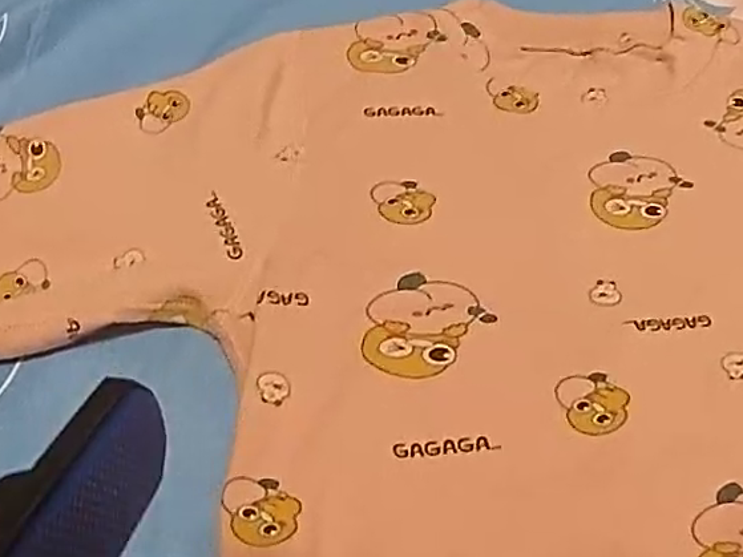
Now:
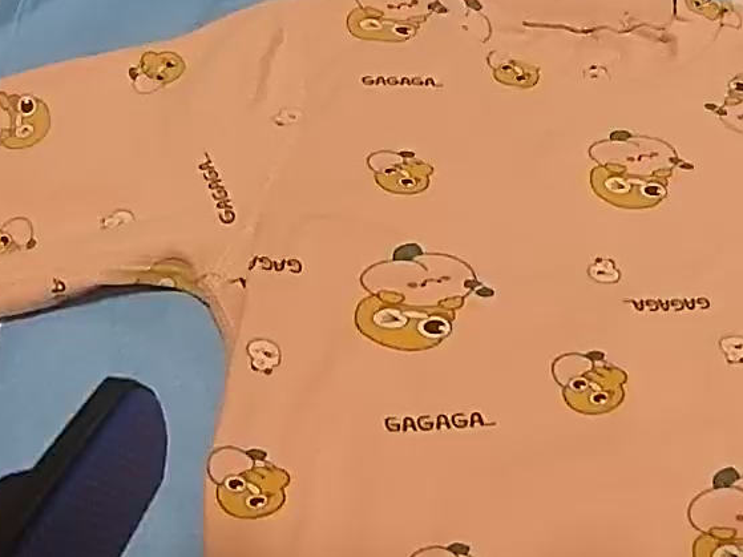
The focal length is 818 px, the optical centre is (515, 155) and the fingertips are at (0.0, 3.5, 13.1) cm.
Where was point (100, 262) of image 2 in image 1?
[112, 301]
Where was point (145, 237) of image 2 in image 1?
[156, 275]
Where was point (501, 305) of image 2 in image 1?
[504, 330]
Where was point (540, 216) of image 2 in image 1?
[541, 241]
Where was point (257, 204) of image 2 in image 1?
[263, 239]
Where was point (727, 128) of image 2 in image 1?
[726, 144]
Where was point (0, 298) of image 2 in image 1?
[17, 339]
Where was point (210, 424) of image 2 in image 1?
[224, 457]
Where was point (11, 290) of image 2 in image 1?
[27, 330]
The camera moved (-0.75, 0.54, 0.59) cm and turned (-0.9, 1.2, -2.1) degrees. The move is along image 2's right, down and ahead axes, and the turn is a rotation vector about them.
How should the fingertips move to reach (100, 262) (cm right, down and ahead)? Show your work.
Same point in image 1: (112, 301)
Lens distortion: too large to triangulate
Depth ~ 25.9 cm
Right of the camera ~ -14.6 cm
Down from the camera ~ 3.8 cm
From the fingertips = (right, down, depth) - fingertips = (-14.6, 3.8, 25.9) - (0.0, 3.5, 13.1) = (-14.6, 0.3, 12.8) cm
Would closing now pinch that exact spot? no
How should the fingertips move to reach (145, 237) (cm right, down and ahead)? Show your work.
Same point in image 1: (156, 275)
Lens distortion: too large to triangulate
Depth ~ 27.2 cm
Right of the camera ~ -13.3 cm
Down from the camera ~ 2.9 cm
From the fingertips = (right, down, depth) - fingertips = (-13.3, 2.9, 27.2) - (0.0, 3.5, 13.1) = (-13.3, -0.6, 14.1) cm
Would closing now pinch that exact spot? no
